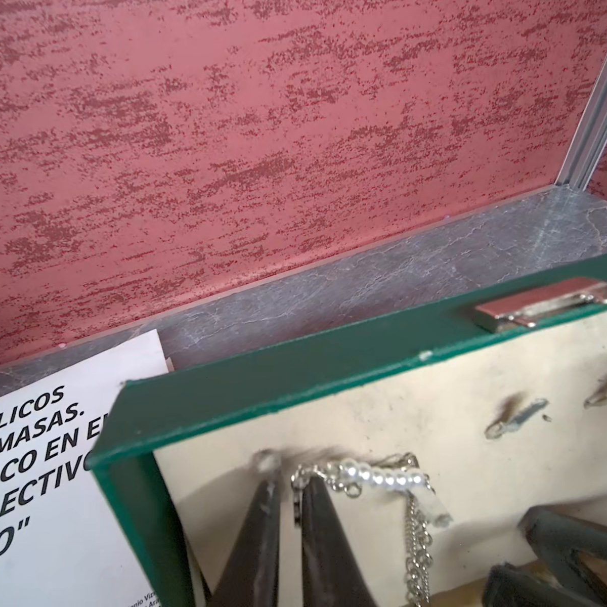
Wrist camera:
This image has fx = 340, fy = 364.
How far should the hand move laterally to line up with the dark green jewelry box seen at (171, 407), in inches? No need to be exact.
left 1 inch
depth from camera for the dark green jewelry box
I need it in inches. No need to be exact.
3 inches
